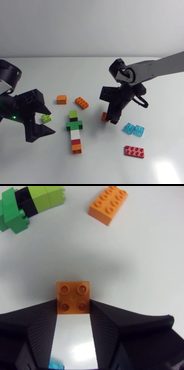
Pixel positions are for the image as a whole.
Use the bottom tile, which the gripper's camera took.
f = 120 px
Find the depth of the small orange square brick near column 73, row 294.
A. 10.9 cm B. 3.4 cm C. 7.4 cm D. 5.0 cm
A
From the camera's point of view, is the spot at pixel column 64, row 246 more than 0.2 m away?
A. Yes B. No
B
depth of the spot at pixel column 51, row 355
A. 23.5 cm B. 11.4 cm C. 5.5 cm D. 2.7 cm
B
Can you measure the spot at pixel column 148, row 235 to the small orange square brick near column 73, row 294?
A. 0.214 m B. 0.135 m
B
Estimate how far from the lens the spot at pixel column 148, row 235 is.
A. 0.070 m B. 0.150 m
B
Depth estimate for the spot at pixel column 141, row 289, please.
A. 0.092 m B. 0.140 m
B
